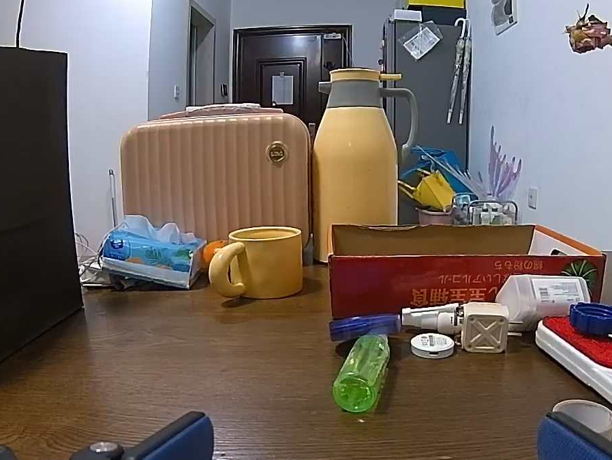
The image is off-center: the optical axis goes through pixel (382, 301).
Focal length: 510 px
Q1. What is the camera-relative position of the green bottle, in centimeters, with the axes x right, y up, z backward?
A1. -1.4, -6.8, -36.3

Q2. What are the camera-frame x, y, z coordinates of the yellow mug, in centimeters? The axes are x right, y up, z backward.
A2. -14.4, 3.5, -61.5

